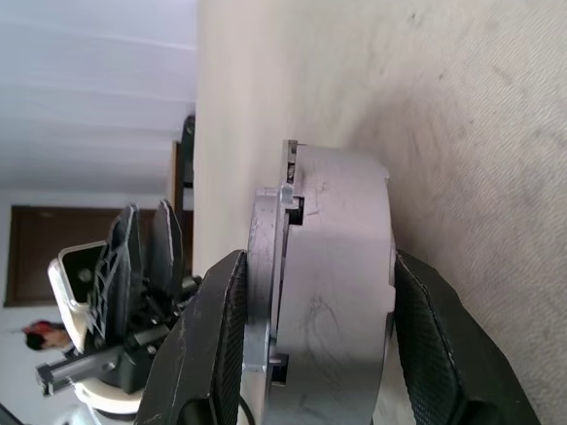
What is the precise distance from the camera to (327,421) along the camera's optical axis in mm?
84

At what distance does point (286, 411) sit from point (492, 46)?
0.103 metres

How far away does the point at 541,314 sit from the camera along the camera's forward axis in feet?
0.269

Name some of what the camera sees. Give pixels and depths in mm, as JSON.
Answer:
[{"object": "lid", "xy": [263, 294], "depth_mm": 92}]

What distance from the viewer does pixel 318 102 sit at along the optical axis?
0.701 ft

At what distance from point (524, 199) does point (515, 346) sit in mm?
33

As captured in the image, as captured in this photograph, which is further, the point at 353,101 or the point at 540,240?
the point at 353,101

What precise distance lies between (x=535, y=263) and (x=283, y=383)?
2.36 inches

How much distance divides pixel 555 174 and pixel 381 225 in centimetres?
3.8

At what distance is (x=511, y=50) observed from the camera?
0.308 feet

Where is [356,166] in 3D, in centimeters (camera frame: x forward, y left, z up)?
(9.4, -1.8, 1.1)

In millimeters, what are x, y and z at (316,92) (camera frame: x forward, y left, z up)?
(218, -19, 68)

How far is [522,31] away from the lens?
0.091 metres

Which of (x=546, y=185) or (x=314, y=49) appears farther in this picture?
(x=314, y=49)

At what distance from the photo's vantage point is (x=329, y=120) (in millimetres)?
199

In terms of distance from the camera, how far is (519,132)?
9.0 centimetres

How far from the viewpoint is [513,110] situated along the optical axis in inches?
3.61
